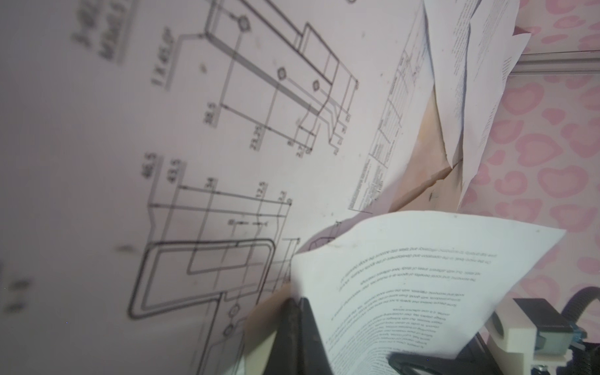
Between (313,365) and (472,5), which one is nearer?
(313,365)

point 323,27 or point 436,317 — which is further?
point 436,317

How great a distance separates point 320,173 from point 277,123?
2.9 cm

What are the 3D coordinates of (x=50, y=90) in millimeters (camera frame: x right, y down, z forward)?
(-37, -14, 32)

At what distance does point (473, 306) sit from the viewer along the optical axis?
18.6cm

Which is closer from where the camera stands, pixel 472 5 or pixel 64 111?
pixel 64 111

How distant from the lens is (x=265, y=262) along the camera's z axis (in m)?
0.08

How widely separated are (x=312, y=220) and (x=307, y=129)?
1.41 inches

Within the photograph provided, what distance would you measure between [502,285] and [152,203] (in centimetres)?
23.1

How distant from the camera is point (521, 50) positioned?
0.45 m

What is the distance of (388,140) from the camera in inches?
4.85

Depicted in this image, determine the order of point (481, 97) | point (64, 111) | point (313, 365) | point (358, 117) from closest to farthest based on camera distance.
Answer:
point (64, 111)
point (313, 365)
point (358, 117)
point (481, 97)

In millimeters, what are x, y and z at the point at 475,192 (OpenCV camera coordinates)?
(468, 12, 598)

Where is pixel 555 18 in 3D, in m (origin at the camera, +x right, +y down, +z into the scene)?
(0.449, -0.278, 0.393)

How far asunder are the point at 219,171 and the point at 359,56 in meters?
0.07

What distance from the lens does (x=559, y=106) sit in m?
0.50

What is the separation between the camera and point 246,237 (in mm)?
67

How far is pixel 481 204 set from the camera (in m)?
0.59

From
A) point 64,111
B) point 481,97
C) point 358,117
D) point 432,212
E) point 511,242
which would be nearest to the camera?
point 64,111

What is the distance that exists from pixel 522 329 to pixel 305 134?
238 millimetres

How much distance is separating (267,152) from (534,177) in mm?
728

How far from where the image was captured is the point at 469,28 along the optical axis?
0.578ft

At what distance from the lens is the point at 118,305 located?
47mm
